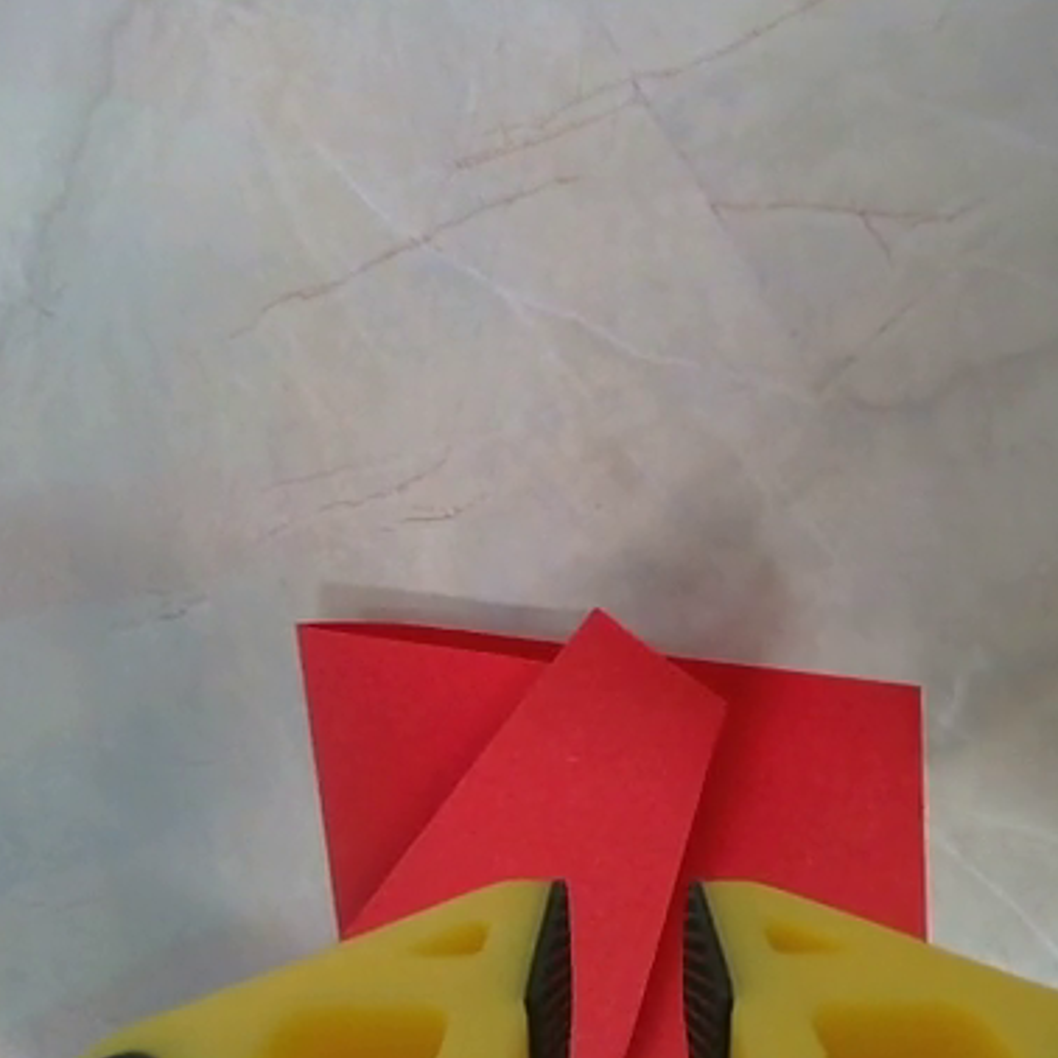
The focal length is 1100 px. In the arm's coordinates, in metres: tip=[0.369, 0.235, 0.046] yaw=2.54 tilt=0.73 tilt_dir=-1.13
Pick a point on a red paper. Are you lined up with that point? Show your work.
Red paper: at (810, 799)
Where the gripper would land if it went straight down: (814, 813)
Gap right in the image ≈ -0.001 m
Gap up in the image ≈ 0.002 m
Image right, in the arm's axes = (cos(yaw), sin(yaw)) = (cos(2.54), sin(2.54)) = (-0.824, 0.566)
Image up, in the arm's axes = (-sin(yaw), cos(yaw)) = (-0.566, -0.824)
Move = gap right × image right + gap up × image up = -0.001 × (-0.824, 0.566) + 0.002 × (-0.566, -0.824) = (0.000, -0.002) m
Goal = tip + move = (0.369, 0.235) + (0.000, -0.002) = (0.369, 0.233) m
Distance to move = √(0.000² + (-0.002)²) = 0.002 m
Lined up (within 0.02 m)? 0.002 < 0.02, so yes
